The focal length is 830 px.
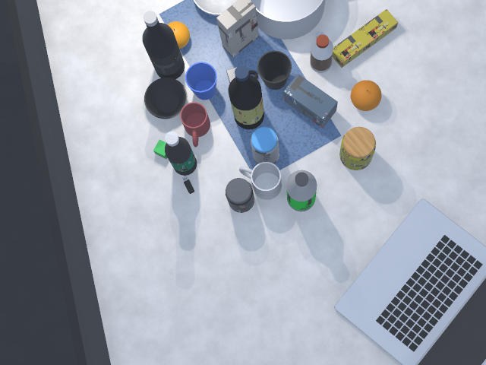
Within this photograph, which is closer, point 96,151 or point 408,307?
point 408,307

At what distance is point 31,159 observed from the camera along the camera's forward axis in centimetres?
302.7

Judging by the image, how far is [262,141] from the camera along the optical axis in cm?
192.2

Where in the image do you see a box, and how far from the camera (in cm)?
[364, 38], 207.9 cm

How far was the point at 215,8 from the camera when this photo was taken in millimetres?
2154

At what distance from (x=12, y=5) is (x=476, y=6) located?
3.753 feet

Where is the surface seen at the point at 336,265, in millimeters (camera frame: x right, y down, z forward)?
(222, 199, 1991)

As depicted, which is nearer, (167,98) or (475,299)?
(475,299)

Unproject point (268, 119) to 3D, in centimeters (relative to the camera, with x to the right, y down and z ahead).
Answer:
(6.4, -15.6, 208.2)

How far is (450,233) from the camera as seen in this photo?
1.980 meters

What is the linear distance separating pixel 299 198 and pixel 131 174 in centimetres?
44.9

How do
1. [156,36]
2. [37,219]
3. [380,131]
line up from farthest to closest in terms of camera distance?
[37,219]
[380,131]
[156,36]

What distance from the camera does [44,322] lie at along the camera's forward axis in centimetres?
288.8

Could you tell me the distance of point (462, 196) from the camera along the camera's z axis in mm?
2010

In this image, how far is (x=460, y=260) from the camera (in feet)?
6.439

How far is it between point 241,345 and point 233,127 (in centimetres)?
53.5

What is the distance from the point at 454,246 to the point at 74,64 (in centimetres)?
105.7

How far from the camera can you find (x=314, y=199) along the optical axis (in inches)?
78.18
